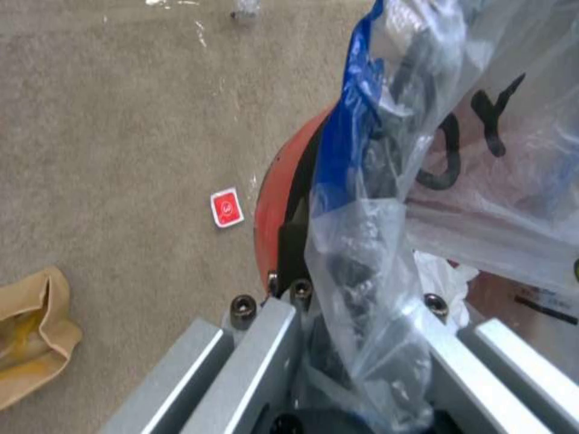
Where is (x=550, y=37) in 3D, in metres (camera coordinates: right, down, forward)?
(0.080, -0.041, 0.089)

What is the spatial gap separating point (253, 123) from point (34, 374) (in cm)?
41.3

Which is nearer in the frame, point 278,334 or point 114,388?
point 278,334

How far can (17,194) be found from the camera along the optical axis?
1.287 ft

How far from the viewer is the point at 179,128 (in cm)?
50.1

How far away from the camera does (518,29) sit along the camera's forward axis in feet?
0.289

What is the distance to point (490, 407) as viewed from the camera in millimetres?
60

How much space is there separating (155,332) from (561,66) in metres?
0.459

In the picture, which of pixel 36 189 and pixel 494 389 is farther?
pixel 36 189

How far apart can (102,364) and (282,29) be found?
0.570 m

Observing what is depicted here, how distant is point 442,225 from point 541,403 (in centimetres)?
6.7

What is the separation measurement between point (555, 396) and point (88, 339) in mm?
469

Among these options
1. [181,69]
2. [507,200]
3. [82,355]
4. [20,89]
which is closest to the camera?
[507,200]

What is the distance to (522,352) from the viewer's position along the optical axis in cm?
7.3

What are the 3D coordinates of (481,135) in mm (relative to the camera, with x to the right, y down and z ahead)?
(73, -22, 111)

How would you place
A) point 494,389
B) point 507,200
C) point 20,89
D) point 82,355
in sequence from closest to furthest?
point 494,389 < point 507,200 < point 82,355 < point 20,89

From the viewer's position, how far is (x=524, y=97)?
0.100 meters

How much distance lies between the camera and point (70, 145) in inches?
16.93

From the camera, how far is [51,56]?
44.6 centimetres

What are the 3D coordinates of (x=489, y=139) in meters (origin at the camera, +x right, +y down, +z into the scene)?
(0.076, -0.021, 0.110)

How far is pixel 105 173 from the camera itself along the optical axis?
0.440 m

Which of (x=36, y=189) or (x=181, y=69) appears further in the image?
(x=181, y=69)

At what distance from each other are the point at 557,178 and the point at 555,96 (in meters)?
0.021
